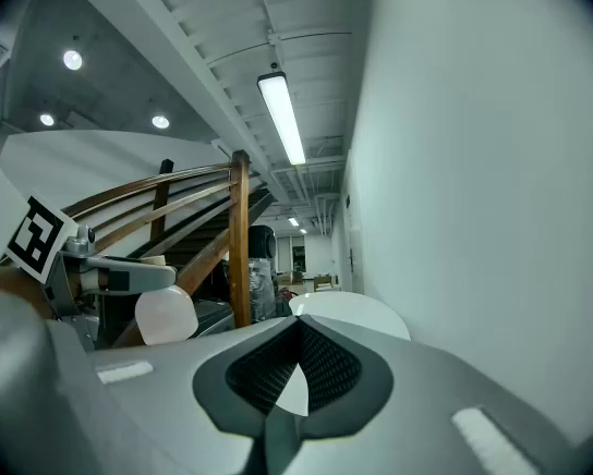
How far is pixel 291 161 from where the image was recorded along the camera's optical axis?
1832mm

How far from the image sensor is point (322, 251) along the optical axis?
4560 mm

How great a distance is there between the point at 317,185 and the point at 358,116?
1817mm

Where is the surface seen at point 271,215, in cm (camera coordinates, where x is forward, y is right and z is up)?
(364.4, -54.8, 49.9)

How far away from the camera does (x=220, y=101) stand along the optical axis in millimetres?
1072

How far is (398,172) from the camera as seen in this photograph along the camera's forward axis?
62.5cm

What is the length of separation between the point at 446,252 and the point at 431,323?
252 millimetres

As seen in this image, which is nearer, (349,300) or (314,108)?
(349,300)

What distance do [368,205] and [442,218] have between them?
2.593 feet

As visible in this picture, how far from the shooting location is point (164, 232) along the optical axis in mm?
1902

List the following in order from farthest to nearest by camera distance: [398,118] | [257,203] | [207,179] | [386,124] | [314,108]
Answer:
[207,179]
[257,203]
[314,108]
[386,124]
[398,118]

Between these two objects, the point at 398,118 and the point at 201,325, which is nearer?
the point at 398,118

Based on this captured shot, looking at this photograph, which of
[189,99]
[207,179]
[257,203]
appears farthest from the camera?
[207,179]

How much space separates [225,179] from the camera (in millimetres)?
3361

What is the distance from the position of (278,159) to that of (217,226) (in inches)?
50.34

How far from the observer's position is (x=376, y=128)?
2.503 ft

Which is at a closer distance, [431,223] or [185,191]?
[431,223]

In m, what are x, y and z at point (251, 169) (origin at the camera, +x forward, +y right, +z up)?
(2.102, -0.611, 0.918)

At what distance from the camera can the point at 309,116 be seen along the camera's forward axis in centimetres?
148.4

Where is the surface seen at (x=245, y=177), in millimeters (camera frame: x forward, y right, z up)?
(1712, -555, 661)

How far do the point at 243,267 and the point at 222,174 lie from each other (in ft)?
8.657

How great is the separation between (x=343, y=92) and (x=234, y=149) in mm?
1259

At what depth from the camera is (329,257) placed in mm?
4508
